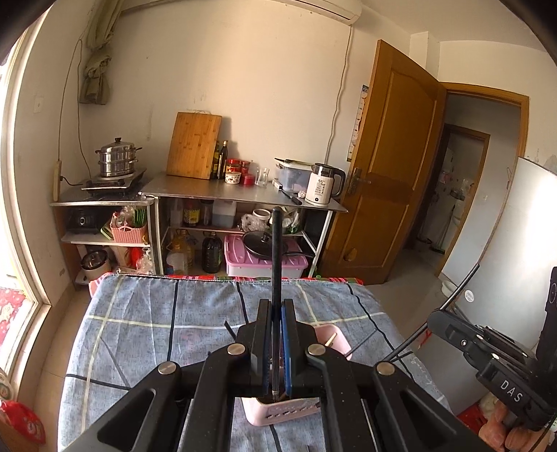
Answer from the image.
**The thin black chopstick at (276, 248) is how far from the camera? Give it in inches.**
4 inches

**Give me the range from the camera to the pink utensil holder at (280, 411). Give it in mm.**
238 millimetres

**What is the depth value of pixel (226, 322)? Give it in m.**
0.43 metres

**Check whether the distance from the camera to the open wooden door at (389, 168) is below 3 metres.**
Yes

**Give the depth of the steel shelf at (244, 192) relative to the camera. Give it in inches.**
52 inches

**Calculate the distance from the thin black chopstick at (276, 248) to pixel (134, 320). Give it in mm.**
447 millimetres

